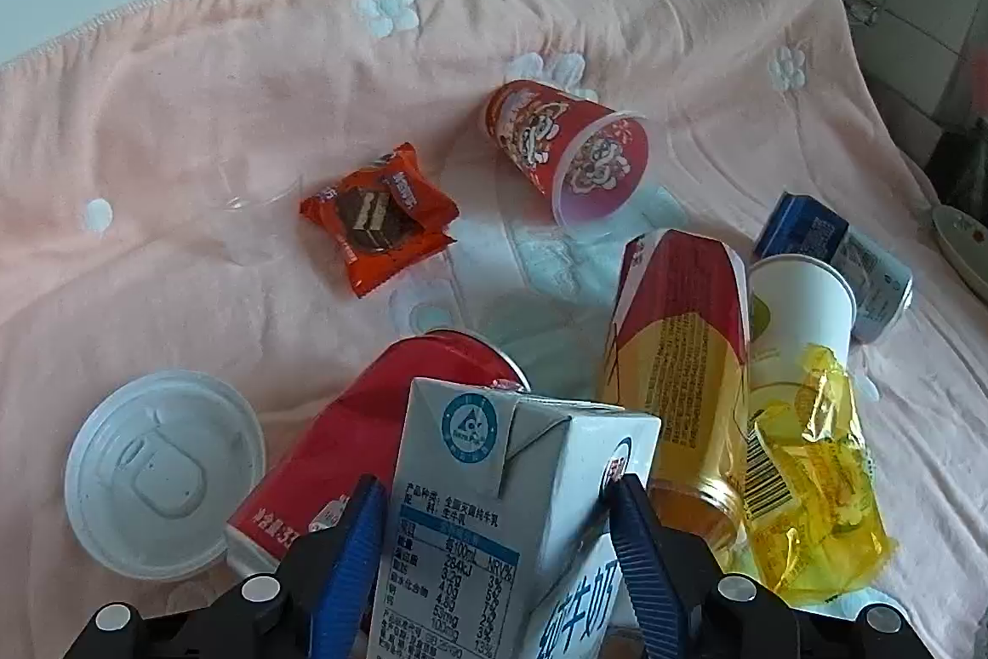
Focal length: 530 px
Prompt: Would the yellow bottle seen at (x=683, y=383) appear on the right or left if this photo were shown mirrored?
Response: left

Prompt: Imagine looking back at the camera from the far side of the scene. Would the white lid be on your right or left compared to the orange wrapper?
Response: right

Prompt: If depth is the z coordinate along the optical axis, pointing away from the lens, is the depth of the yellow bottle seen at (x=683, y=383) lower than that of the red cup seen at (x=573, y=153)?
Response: yes

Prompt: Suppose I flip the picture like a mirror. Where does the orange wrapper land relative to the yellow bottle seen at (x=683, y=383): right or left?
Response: right

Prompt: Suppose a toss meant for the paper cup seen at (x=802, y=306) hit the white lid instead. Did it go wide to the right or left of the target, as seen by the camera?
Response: left

